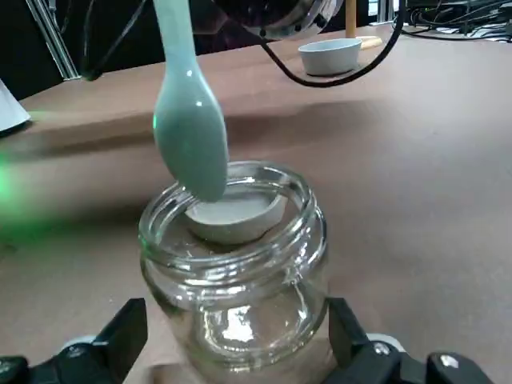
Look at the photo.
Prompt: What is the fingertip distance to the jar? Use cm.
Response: 2.0 centimetres.

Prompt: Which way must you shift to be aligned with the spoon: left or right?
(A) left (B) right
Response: (A)

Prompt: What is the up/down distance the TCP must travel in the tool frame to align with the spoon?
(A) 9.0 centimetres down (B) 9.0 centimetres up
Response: (B)

